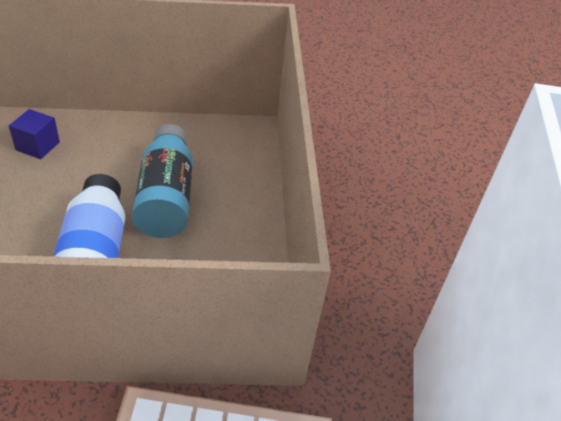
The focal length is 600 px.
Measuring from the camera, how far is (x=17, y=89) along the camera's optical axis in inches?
22.42

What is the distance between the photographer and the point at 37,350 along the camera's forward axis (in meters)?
0.362

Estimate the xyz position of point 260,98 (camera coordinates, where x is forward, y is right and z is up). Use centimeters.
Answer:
(59.2, -1.9, 11.0)

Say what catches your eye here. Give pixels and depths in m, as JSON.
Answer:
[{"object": "cube", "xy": [34, 134], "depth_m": 0.513}, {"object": "bottle", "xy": [164, 185], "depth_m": 0.461}]

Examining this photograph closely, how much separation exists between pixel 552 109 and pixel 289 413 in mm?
229

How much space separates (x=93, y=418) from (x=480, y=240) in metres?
0.255

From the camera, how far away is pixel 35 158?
20.99 inches

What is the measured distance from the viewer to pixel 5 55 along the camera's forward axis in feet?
1.782

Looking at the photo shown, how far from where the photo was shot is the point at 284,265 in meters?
0.319

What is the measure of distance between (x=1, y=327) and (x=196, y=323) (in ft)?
0.374

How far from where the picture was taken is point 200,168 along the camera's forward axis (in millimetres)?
543

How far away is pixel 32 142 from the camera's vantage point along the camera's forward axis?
0.520 m

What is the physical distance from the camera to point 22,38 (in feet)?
1.746

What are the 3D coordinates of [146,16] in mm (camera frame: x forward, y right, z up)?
(524, -118, 171)
